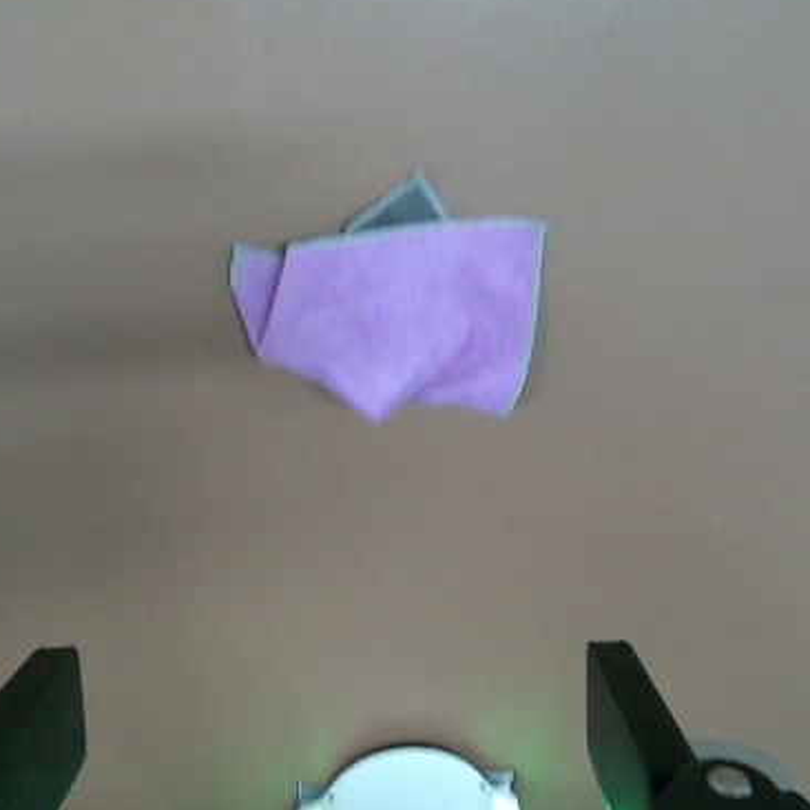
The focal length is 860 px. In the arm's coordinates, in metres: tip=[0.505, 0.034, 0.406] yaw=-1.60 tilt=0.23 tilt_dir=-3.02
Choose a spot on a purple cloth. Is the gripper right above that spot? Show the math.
Purple cloth: at (397, 315)
Going straight down, the gripper lands at: (347, 224)
Error right in the image ~ 0.030 m
Error up in the image ~ -0.056 m
Image right, in the arm's axes = (cos(yaw), sin(yaw)) = (cos(-1.60), sin(-1.60)) = (-0.029, -1.000)
Image up, in the arm's axes = (-sin(yaw), cos(yaw)) = (1.000, -0.029)
Move = error right * image right + error up * image up = 0.030 * (-0.029, -1.000) + (-0.056) * (1.000, -0.029) = (-0.057, -0.028) m
Target = tip + move = (0.505, 0.034) + (-0.057, -0.028) = (0.448, 0.006) m
Length of the move = sqrt((-0.057)**2 + (-0.028)**2) = 0.064 m
Lined up (within 0.02 m)? 0.064 >= 0.02, so no
